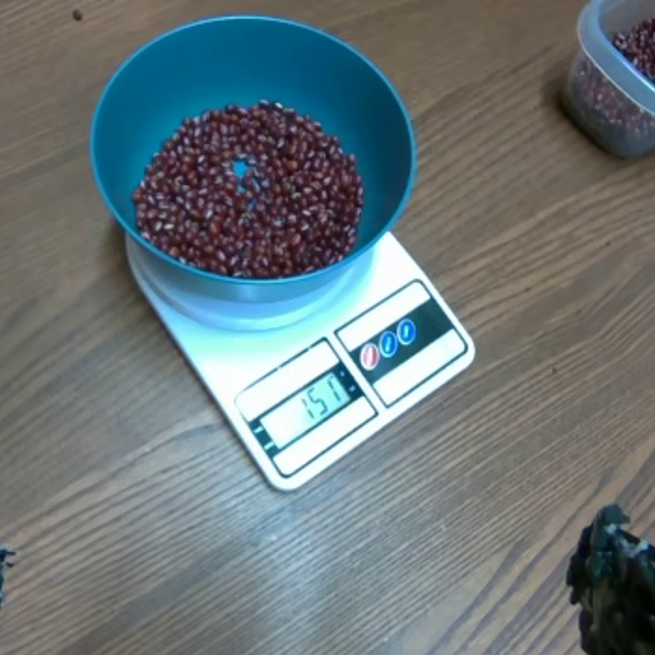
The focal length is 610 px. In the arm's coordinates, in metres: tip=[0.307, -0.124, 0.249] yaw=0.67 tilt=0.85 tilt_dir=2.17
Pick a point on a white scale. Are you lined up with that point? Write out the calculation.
White scale: pixel (317, 363)
Spot straight below the gripper: (250, 581)
Gap right in the picture ≈ 0.033 m
Gap up in the picture ≈ 0.119 m
Picture right, in the arm's axes = (cos(yaw), sin(yaw)) = (cos(0.67), sin(0.67)) = (0.784, 0.621)
Picture up, in the arm's axes = (-sin(yaw), cos(yaw)) = (-0.621, 0.784)
Move = gap right × picture right + gap up × picture up = 0.033 × (0.784, 0.621) + 0.119 × (-0.621, 0.784) = (-0.048, 0.114) m
Goal = tip + move = (0.307, -0.124) + (-0.048, 0.114) = (0.259, -0.010) m
Distance to move = √((-0.048)² + 0.114²) = 0.124 m
Lined up (within 0.02 m)? 0.124 ≥ 0.02, so no
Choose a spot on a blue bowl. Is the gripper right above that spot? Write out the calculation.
Blue bowl: pixel (232, 58)
Spot straight below the gripper: (250, 581)
Gap right in the picture ≈ -0.024 m
Gap up in the picture ≈ 0.282 m
Picture right, in the arm's axes = (cos(yaw), sin(yaw)) = (cos(0.67), sin(0.67)) = (0.784, 0.621)
Picture up, in the arm's axes = (-sin(yaw), cos(yaw)) = (-0.621, 0.784)
Move = gap right × picture right + gap up × picture up = -0.024 × (0.784, 0.621) + 0.282 × (-0.621, 0.784) = (-0.194, 0.206) m
Goal = tip + move = (0.307, -0.124) + (-0.194, 0.206) = (0.113, 0.082) m
Distance to move = √((-0.194)² + 0.206²) = 0.283 m
Lined up (within 0.02 m)? 0.283 ≥ 0.02, so no
